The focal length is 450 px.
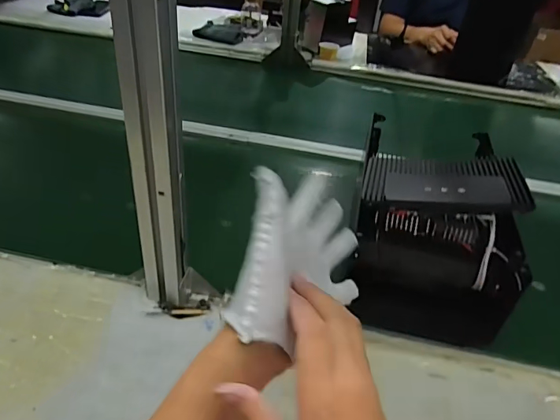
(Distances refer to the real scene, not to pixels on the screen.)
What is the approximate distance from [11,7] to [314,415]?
1.743 metres

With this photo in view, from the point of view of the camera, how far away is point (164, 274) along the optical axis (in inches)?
20.46

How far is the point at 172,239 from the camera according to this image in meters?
0.479

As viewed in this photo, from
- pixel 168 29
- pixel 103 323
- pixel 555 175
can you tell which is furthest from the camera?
pixel 555 175

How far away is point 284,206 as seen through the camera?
1.000ft

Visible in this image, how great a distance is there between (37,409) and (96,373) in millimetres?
61

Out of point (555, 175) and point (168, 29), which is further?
point (555, 175)

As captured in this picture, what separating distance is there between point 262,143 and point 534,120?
30.88 inches

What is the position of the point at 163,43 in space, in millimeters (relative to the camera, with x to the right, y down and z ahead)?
(-95, -135, 363)

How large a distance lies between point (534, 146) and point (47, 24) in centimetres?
159.5

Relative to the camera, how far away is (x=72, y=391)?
464 mm

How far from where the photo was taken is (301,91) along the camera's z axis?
3.829 feet

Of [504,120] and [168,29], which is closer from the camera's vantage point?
[168,29]

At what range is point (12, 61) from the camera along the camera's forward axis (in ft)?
5.265

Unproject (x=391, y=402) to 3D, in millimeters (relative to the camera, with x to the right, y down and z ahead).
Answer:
(117, 202, 474)

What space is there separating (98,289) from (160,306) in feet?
0.270

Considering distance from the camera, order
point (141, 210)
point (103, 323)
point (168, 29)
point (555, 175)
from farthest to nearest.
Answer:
1. point (555, 175)
2. point (103, 323)
3. point (141, 210)
4. point (168, 29)

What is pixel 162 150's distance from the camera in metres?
0.416

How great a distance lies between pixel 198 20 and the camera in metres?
1.477

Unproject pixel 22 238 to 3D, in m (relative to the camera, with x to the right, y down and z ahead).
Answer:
(-1.183, 0.130, 2.041)

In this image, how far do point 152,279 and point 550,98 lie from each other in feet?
3.682

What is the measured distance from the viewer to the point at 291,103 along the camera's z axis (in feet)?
3.823

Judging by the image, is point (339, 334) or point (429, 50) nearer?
point (339, 334)
